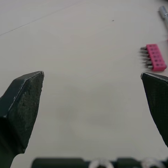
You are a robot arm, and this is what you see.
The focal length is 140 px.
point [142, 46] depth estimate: 221 mm
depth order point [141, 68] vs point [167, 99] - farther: Point [141, 68]
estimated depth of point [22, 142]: 65 mm
